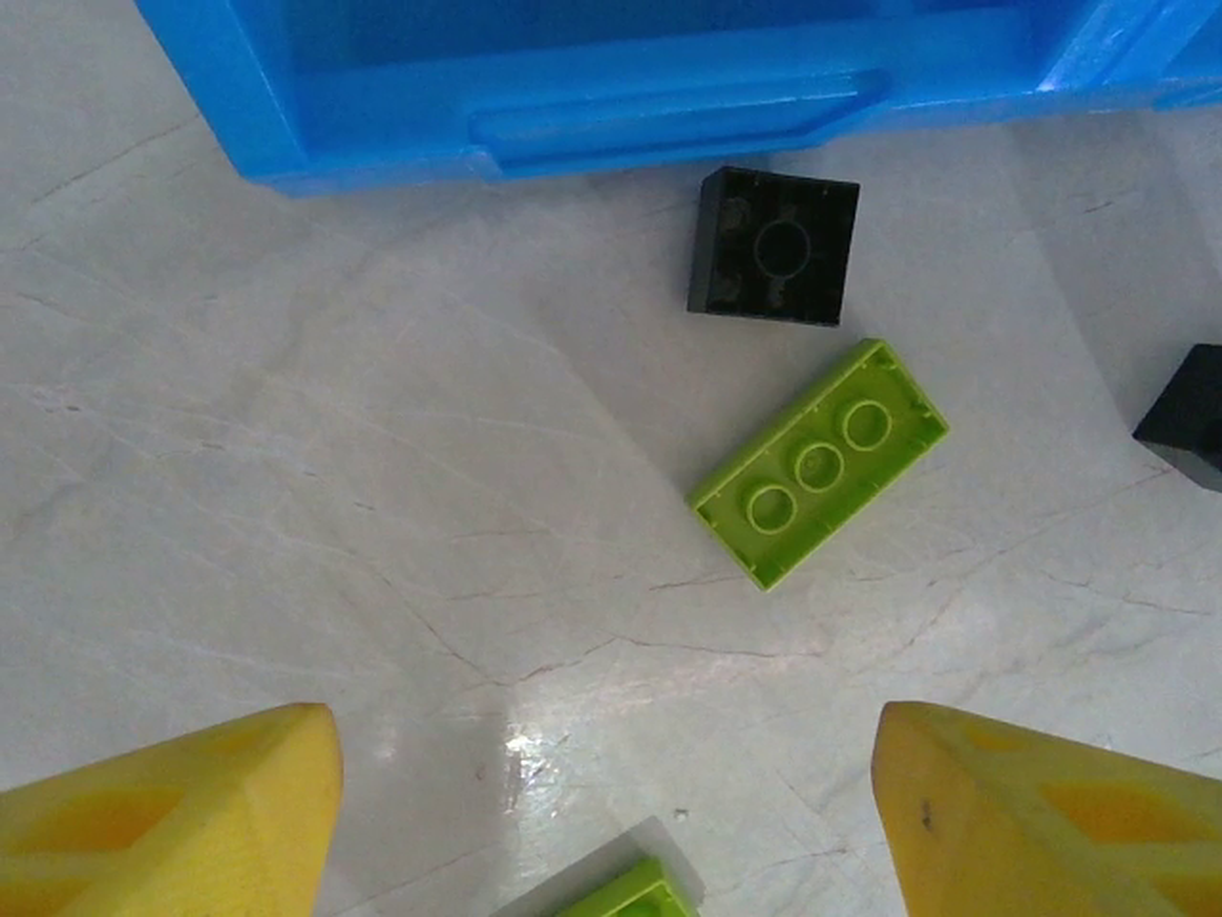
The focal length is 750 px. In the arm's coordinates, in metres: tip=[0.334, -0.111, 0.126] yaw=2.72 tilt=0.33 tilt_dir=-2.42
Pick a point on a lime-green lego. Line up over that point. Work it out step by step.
Lime-green lego: pixel (860, 428)
Spot straight below the gripper: (546, 531)
Offset right in the image ≈ 0.080 m
Offset up in the image ≈ 0.026 m
Image right, in the arm's axes = (cos(yaw), sin(yaw)) = (cos(2.72), sin(2.72)) = (-0.912, 0.409)
Image up, in the arm's axes = (-sin(yaw), cos(yaw)) = (-0.409, -0.912)
Move = offset right × image right + offset up × image up = 0.080 × (-0.912, 0.409) + 0.026 × (-0.409, -0.912) = (-0.084, 0.009) m
Target = tip + move = (0.334, -0.111) + (-0.084, 0.009) = (0.250, -0.102) m
Distance to move = √((-0.084)² + 0.009²) = 0.084 m
Lined up before the move (within 0.02 m)? 0.084 ≥ 0.02, so no
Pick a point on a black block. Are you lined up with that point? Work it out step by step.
Black block: pixel (774, 234)
Spot straight below the gripper: (546, 531)
Offset right in the image ≈ 0.051 m
Offset up in the image ≈ 0.073 m
Image right, in the arm's axes = (cos(yaw), sin(yaw)) = (cos(2.72), sin(2.72)) = (-0.912, 0.409)
Image up, in the arm's axes = (-sin(yaw), cos(yaw)) = (-0.409, -0.912)
Move = offset right × image right + offset up × image up = 0.051 × (-0.912, 0.409) + 0.073 × (-0.409, -0.912) = (-0.076, -0.046) m
Target = tip + move = (0.334, -0.111) + (-0.076, -0.046) = (0.258, -0.157) m
Distance to move = √((-0.076)² + (-0.046)²) = 0.089 m
Lined up (within 0.02 m)? 0.089 ≥ 0.02, so no
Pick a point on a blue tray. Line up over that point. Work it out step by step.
Blue tray: pixel (325, 96)
Spot straight below the gripper: (546, 531)
Offset right in the image ≈ -0.038 m
Offset up in the image ≈ 0.088 m
Image right, in the arm's axes = (cos(yaw), sin(yaw)) = (cos(2.72), sin(2.72)) = (-0.912, 0.409)
Image up, in the arm's axes = (-sin(yaw), cos(yaw)) = (-0.409, -0.912)
Move = offset right × image right + offset up × image up = -0.038 × (-0.912, 0.409) + 0.088 × (-0.409, -0.912) = (-0.001, -0.096) m
Target = tip + move = (0.334, -0.111) + (-0.001, -0.096) = (0.333, -0.207) m
Distance to move = √((-0.001)² + (-0.096)²) = 0.096 m
Lined up before the move (within 0.02 m)? 0.096 ≥ 0.02, so no
